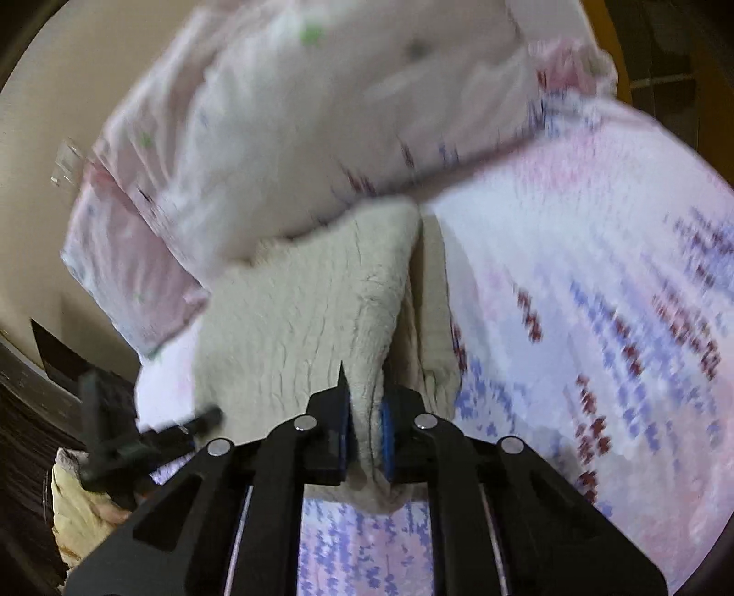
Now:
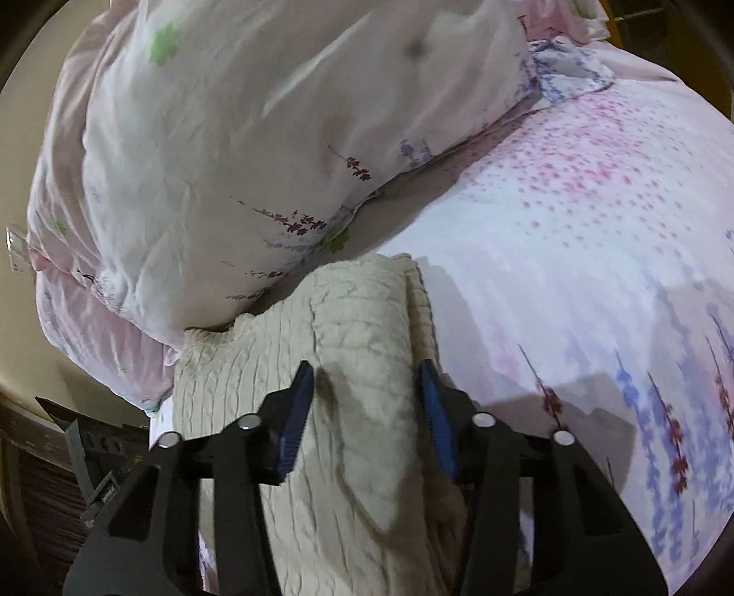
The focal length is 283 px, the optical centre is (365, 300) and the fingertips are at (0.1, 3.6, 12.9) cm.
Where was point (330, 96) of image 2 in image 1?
[406, 100]
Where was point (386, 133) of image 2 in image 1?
[432, 134]
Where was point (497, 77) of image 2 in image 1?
[511, 110]
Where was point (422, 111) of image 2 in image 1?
[458, 125]
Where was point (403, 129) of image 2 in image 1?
[443, 135]
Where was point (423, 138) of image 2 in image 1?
[454, 144]
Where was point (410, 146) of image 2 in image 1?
[444, 149]
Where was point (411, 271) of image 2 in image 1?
[432, 225]
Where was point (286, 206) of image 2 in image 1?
[356, 165]
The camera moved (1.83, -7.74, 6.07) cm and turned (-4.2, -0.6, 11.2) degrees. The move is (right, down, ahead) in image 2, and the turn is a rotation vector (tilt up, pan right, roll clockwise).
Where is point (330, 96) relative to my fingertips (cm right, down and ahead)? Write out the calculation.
Match in image 1: (406, 100)
Lens distortion: too large to triangulate
Depth ≈ 11.5 cm
Right of the camera ≈ -1.8 cm
Down from the camera ≈ -10.3 cm
Offset = (right, down, depth) − fingertips = (-1.8, -10.3, 11.5) − (0.1, 3.6, 12.9) = (-1.9, -13.9, -1.4) cm
Between the fingers? no
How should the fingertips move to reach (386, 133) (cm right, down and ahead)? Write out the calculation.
Match in image 1: (432, 134)
Lens distortion: too large to triangulate
Depth ≈ 14.7 cm
Right of the camera ≈ 1.2 cm
Down from the camera ≈ -9.9 cm
Offset = (right, down, depth) − fingertips = (1.2, -9.9, 14.7) − (0.1, 3.6, 12.9) = (1.1, -13.5, 1.8) cm
Between the fingers? no
